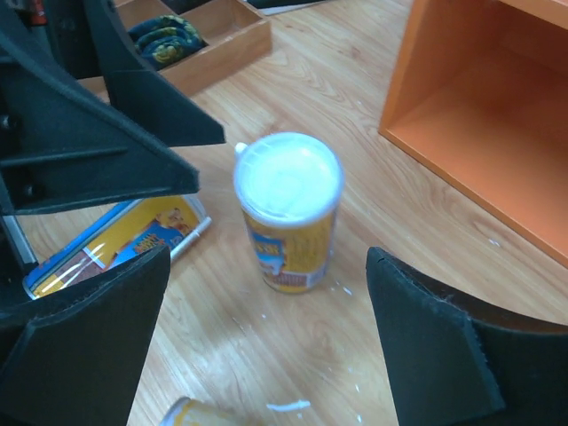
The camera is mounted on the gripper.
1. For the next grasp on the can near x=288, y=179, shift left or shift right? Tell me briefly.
I'd say right.
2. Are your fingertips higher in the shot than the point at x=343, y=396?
Yes.
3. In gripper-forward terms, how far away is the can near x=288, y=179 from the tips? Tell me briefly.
The can near x=288, y=179: 64 millimetres.
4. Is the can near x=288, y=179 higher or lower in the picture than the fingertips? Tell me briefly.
The can near x=288, y=179 is higher in the picture.
